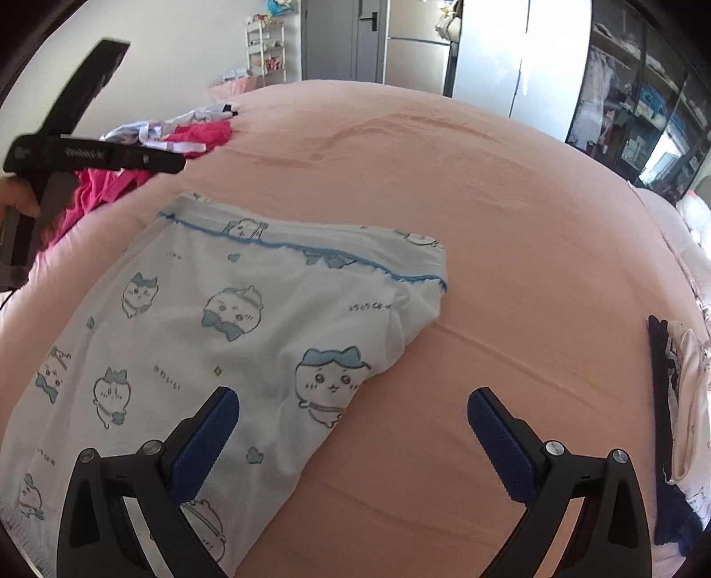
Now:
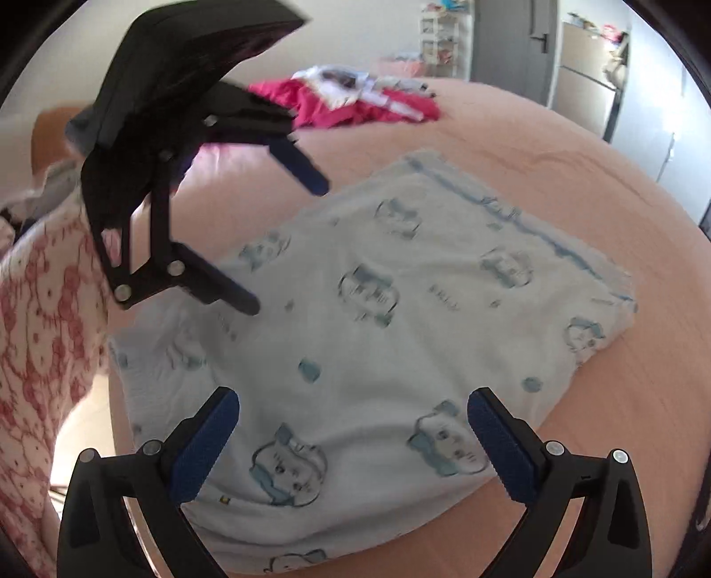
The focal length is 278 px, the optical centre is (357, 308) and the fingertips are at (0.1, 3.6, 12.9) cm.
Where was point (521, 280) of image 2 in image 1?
[250, 323]
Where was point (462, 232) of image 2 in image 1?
[196, 280]
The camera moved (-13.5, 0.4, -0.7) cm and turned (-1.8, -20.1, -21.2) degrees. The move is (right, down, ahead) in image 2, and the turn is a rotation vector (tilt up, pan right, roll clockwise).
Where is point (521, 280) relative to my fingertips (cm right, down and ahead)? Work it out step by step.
Match in image 1: (250, 323)
Lens distortion: too large to triangulate
Depth ~ 17.1 cm
Right of the camera ~ 11.5 cm
Down from the camera ~ -2.0 cm
Offset = (right, down, depth) - fingertips = (11.5, -2.0, 17.1) - (0.1, 3.6, 12.9) = (11.4, -5.6, 4.2) cm
Between the fingers? no
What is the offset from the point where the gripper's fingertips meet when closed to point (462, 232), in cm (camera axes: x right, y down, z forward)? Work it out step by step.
Match in image 1: (196, 280)
Lens distortion: too large to triangulate
Depth ~ 20.0 cm
Right of the camera ~ 8.2 cm
Down from the camera ~ -6.0 cm
Offset = (right, down, depth) - fingertips = (8.2, -6.0, 20.0) - (0.1, 3.6, 12.9) = (8.1, -9.6, 7.1) cm
Between the fingers? no
